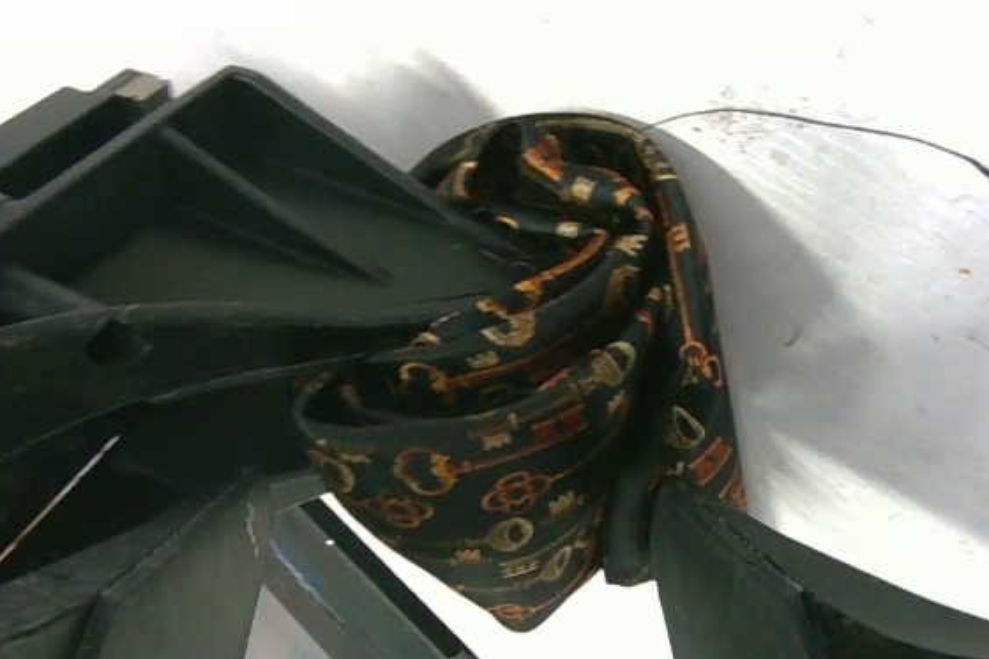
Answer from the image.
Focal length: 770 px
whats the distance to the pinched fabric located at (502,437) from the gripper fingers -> 0.028 m
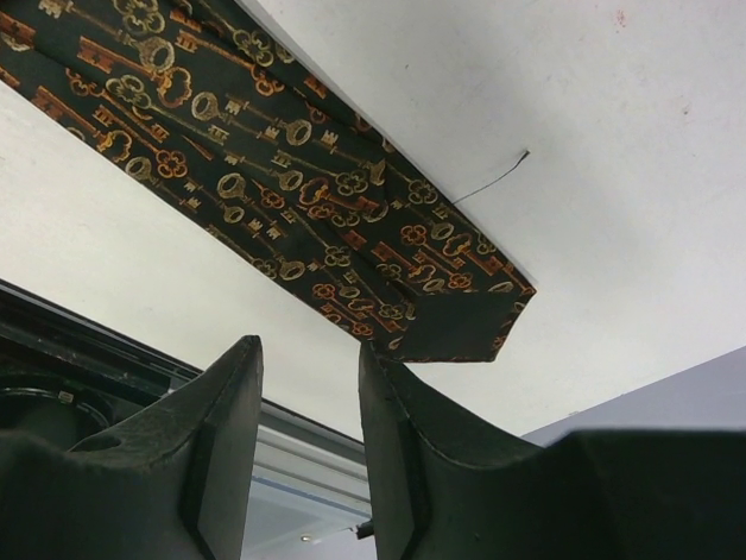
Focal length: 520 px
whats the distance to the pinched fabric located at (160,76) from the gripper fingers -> 0.086 m
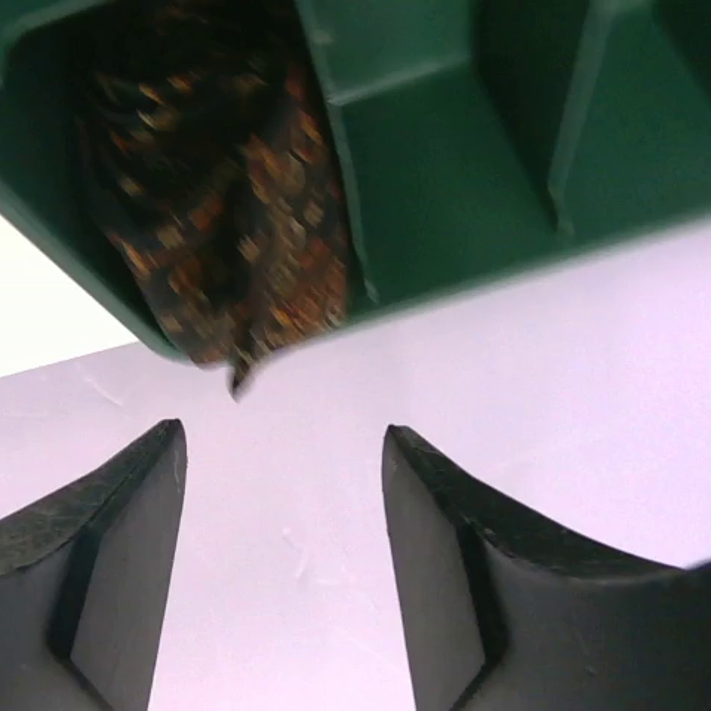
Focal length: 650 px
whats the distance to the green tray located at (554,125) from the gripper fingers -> 0.111 m
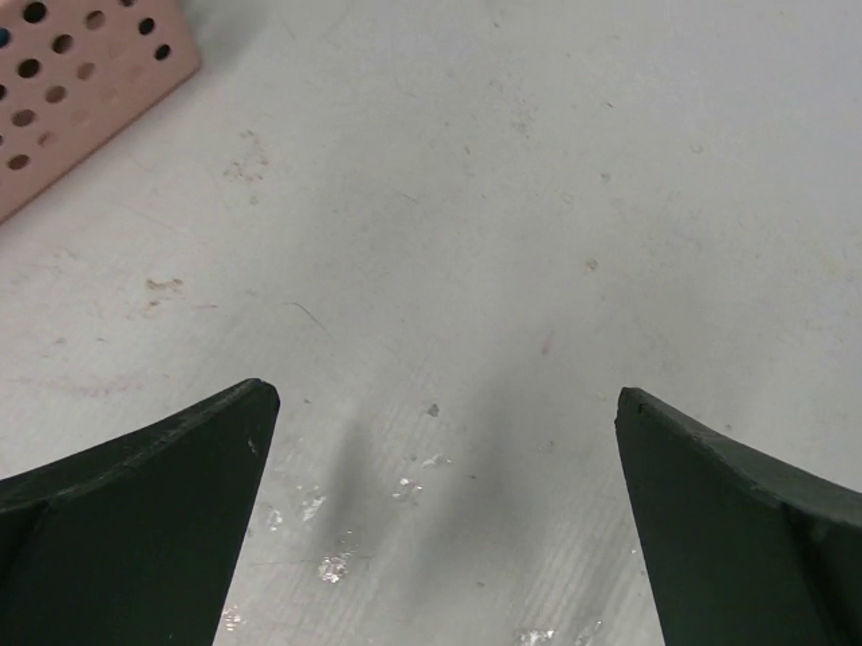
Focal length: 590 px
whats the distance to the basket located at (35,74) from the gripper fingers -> 0.204 m
